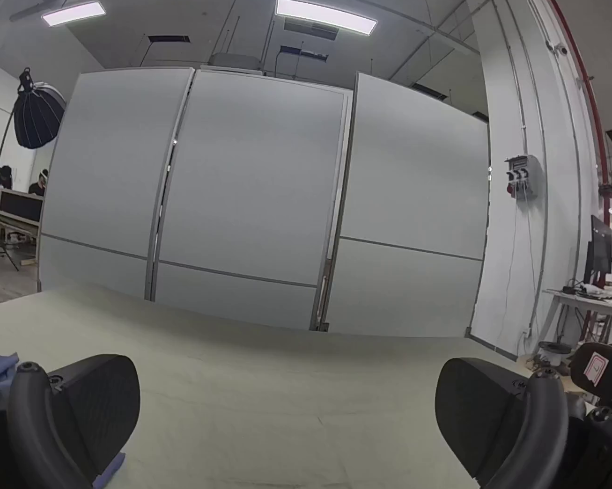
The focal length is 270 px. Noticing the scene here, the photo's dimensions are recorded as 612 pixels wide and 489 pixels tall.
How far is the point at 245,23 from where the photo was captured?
14.966 ft

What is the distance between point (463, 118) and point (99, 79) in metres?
2.694

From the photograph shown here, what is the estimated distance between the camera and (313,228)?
1521 mm

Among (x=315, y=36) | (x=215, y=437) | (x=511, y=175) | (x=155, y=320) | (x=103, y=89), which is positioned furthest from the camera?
(x=315, y=36)

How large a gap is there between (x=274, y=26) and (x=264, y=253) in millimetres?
5938

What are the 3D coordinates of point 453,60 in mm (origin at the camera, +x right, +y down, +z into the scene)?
(3403, -4087, 4464)

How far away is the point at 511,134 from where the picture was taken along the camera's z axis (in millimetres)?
2071

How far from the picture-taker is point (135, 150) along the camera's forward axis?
4.323ft

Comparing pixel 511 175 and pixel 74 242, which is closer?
pixel 74 242

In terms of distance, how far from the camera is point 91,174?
127.3cm

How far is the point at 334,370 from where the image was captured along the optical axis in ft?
2.563

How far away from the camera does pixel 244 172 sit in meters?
1.441

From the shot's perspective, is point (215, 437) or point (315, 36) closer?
point (215, 437)

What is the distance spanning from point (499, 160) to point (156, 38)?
7.909 metres

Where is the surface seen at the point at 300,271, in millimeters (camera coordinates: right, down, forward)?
(-32, 156, 1521)

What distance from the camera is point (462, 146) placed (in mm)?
1672

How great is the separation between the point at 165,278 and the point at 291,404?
1149 mm

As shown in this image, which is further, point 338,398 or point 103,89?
point 103,89

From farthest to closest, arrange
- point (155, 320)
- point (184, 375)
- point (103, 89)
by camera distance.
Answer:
point (103, 89) → point (155, 320) → point (184, 375)

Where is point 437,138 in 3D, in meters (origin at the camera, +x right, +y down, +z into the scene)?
(0.931, -0.727, 1.629)

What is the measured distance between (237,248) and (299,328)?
1.954 ft

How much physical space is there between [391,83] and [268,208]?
3.960ft

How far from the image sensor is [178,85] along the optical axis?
4.370 ft
